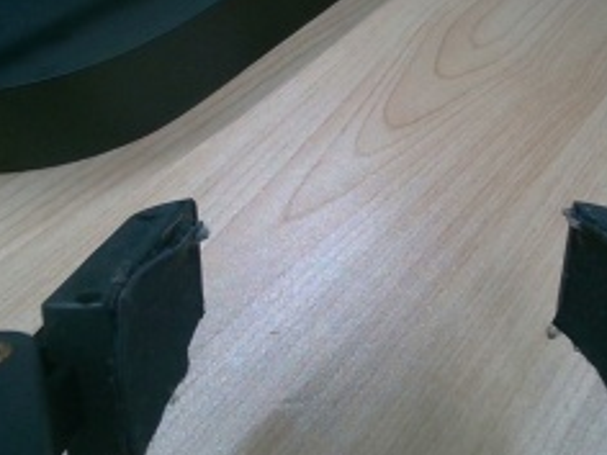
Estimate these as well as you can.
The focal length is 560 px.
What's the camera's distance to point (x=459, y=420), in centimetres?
12.2

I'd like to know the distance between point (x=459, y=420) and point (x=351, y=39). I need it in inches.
5.3

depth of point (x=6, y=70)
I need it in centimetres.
19.8

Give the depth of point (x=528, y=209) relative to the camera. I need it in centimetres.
15.1

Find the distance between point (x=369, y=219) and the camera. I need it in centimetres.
15.3

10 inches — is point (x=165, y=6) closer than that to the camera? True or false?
True

